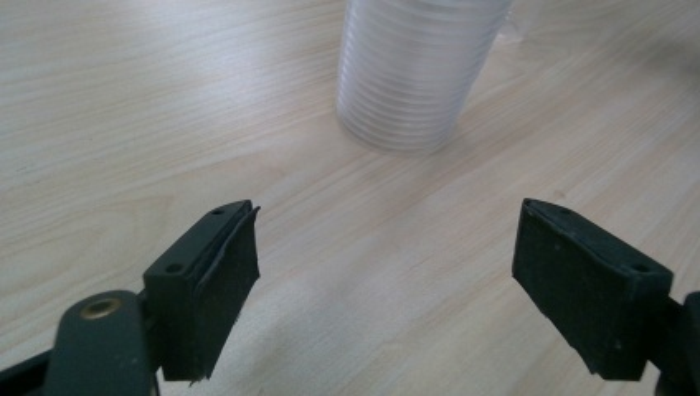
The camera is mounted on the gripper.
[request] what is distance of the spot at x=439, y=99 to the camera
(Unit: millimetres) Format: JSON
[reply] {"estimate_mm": 171}
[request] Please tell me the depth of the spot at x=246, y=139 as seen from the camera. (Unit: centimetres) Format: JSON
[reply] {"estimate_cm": 19.0}
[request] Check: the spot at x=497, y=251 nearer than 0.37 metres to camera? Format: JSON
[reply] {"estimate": true}
